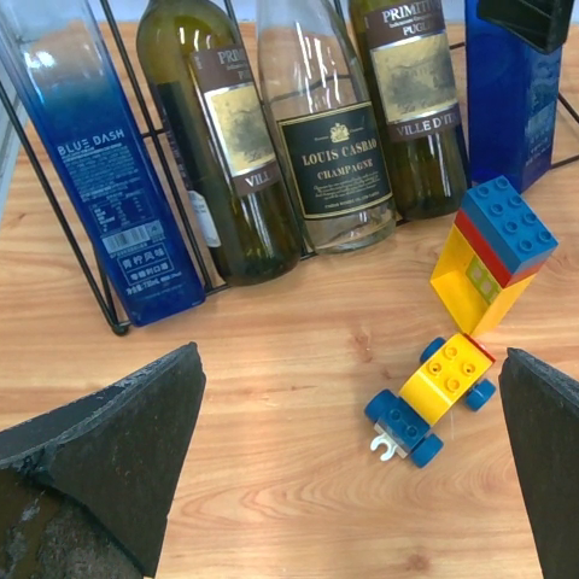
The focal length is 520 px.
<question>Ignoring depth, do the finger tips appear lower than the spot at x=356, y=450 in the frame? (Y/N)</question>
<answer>N</answer>
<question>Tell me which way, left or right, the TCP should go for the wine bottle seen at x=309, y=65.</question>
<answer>left</answer>
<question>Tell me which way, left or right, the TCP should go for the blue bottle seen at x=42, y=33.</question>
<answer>left</answer>
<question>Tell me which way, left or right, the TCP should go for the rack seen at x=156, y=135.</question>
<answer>left</answer>
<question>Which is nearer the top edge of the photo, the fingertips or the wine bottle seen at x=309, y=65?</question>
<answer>the wine bottle seen at x=309, y=65</answer>
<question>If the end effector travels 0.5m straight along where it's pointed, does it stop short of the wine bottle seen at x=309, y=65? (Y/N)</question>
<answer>N</answer>
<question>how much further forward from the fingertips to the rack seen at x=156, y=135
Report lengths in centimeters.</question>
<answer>25.2cm</answer>
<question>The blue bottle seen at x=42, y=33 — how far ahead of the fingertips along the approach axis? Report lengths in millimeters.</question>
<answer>244mm</answer>
